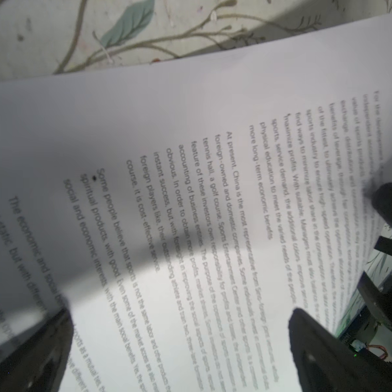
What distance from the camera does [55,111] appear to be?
74 millimetres

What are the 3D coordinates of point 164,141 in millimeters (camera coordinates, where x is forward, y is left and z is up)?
(95, 14, 22)

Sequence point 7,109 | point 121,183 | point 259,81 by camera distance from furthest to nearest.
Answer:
point 259,81, point 121,183, point 7,109

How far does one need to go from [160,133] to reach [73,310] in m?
0.079

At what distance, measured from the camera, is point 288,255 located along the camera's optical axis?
0.134 meters

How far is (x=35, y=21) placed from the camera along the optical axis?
0.068 meters

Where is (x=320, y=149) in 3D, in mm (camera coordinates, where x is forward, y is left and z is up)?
(124, -66, 23)

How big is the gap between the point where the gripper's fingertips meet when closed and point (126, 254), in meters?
0.036

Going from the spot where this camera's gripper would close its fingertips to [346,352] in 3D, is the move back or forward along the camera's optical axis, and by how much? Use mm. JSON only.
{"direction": "back", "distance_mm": 20}

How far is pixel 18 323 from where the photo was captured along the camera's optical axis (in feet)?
0.254

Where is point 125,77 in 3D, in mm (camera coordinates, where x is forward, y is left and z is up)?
(86, 28, 44)

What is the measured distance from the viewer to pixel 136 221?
9.4cm

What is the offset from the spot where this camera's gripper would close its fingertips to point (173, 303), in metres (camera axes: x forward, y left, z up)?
(0.022, 0.004, -0.002)

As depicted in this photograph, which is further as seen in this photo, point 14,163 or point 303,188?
point 303,188

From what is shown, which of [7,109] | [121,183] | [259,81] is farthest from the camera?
[259,81]

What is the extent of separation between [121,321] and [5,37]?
11.3 cm

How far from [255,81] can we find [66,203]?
0.324 feet

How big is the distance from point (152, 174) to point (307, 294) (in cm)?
12.3

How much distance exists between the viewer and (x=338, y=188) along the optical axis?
133 mm

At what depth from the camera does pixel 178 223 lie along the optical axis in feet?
0.341

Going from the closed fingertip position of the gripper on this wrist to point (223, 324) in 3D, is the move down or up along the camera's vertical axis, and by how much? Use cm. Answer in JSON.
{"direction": "down", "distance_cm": 1.9}

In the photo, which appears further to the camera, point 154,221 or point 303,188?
point 303,188

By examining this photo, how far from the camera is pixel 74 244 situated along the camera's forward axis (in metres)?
0.083

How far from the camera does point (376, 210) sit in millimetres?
128

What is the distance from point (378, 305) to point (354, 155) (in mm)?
136

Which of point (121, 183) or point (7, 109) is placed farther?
point (121, 183)
